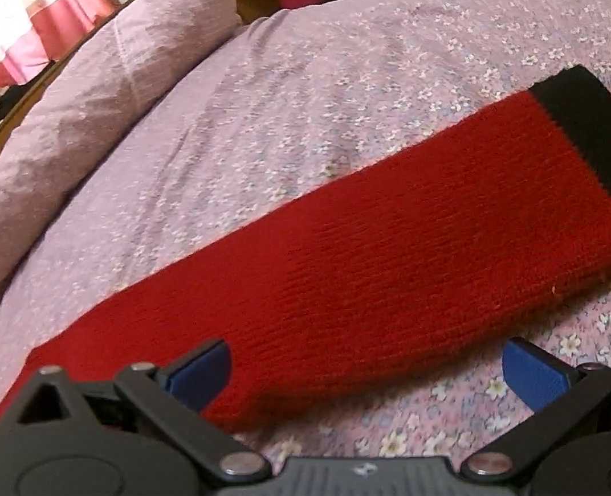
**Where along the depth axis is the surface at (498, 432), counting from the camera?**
12.5 cm

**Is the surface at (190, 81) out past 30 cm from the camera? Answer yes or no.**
yes

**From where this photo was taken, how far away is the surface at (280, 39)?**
47.6 cm

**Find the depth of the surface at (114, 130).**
67.0 cm

